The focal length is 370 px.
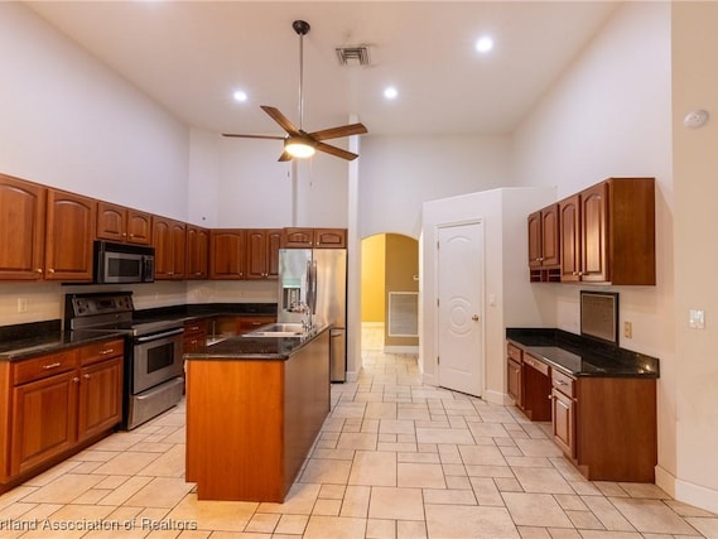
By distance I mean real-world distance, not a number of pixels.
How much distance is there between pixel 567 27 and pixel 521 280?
2.52 metres

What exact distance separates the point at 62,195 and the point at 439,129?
472 cm

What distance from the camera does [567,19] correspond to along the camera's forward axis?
3.20 meters

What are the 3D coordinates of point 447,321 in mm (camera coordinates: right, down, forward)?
(1184, 689, 4857)

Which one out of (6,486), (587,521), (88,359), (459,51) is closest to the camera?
(587,521)

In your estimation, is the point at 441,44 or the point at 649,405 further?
the point at 441,44

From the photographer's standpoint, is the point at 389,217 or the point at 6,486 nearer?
the point at 6,486

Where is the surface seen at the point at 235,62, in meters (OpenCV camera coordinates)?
(-1.32, -2.21, 3.98)

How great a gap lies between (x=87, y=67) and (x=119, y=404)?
337 centimetres

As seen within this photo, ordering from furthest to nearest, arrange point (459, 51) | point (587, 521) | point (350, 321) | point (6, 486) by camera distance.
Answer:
point (350, 321), point (459, 51), point (6, 486), point (587, 521)

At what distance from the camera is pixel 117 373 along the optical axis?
3.44 m

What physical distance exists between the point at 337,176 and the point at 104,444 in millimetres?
4388

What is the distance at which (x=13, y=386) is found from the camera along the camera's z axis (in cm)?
249

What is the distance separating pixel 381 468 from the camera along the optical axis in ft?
9.18

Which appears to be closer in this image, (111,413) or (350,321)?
(111,413)

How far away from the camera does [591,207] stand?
113 inches

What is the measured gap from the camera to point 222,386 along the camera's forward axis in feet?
7.90

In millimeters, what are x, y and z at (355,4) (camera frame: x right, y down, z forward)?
(-27, -2234, 3100)

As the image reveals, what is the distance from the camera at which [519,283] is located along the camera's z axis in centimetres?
420

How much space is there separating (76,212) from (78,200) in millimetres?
121

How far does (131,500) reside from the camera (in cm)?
245

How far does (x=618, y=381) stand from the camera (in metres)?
2.61

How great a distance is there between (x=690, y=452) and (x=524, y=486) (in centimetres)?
108
